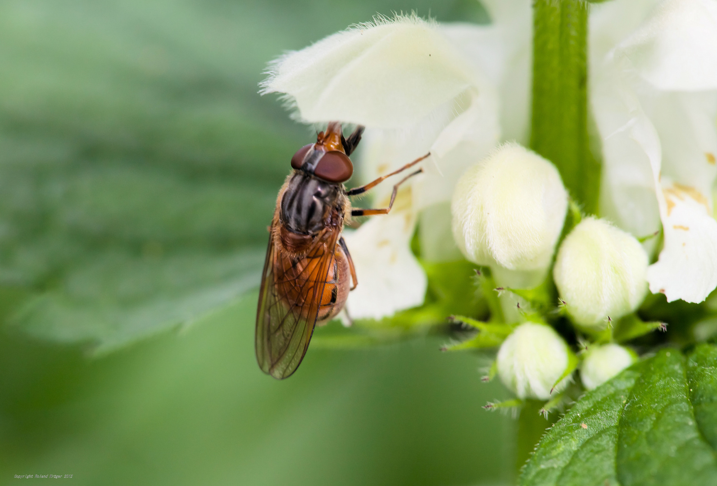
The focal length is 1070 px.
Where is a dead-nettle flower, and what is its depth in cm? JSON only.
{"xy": [401, 127], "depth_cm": 3.9}
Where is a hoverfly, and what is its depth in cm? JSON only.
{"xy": [310, 249], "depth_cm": 4.6}
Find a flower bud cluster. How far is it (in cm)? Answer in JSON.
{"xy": [526, 242], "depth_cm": 3.8}
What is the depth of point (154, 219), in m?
0.05
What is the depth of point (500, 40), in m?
0.04
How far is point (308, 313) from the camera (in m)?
0.04
